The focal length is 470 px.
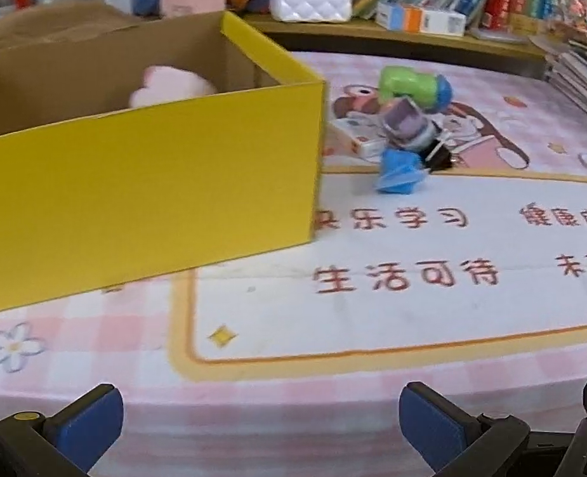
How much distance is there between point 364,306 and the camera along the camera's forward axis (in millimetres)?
285

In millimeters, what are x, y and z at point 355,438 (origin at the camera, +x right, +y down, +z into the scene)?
(36, 111, 248)

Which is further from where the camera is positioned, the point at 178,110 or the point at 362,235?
the point at 362,235

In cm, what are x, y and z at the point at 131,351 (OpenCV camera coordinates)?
(-8.9, 6.2, 24.6)

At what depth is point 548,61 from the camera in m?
0.710

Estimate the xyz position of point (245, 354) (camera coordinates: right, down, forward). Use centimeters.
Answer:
(-2.6, 6.3, 25.1)

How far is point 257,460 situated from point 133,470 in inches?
3.10

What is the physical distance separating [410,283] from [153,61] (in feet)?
0.968

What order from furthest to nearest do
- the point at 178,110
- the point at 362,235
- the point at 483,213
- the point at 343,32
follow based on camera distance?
the point at 343,32, the point at 483,213, the point at 362,235, the point at 178,110

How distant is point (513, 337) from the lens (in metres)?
0.271

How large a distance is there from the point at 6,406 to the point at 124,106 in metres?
0.293

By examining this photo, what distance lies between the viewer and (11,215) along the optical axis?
0.225 metres

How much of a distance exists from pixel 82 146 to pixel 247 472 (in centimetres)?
20.9

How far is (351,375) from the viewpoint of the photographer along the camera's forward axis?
245 mm

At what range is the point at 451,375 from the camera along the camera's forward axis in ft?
0.814

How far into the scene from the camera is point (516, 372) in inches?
9.85

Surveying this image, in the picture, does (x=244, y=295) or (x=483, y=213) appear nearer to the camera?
(x=244, y=295)

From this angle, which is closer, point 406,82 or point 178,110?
point 178,110

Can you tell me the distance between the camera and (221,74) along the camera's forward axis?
0.430 metres

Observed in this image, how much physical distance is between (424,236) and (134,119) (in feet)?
0.727

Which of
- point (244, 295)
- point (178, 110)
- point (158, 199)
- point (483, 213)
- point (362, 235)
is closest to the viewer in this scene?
point (178, 110)

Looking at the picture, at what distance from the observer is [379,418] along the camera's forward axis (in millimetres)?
240

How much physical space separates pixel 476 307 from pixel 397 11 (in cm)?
56.2
